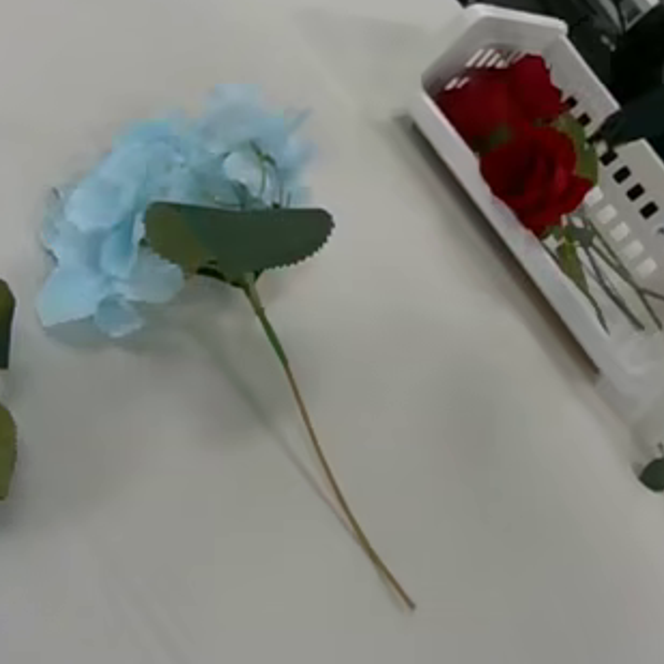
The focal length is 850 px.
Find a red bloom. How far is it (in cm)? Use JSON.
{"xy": [540, 177], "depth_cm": 72.1}
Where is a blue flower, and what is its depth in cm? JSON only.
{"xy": [95, 239], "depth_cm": 38.4}
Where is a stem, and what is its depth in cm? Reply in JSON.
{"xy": [252, 297], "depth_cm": 45.1}
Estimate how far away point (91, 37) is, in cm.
52.3
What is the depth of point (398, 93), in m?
0.82
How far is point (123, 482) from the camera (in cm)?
36.1
